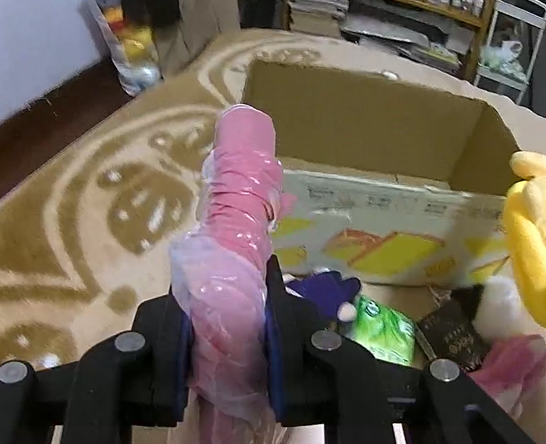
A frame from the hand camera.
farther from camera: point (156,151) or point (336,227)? point (156,151)
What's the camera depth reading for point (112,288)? 275 millimeters
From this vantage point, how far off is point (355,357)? 75 millimeters
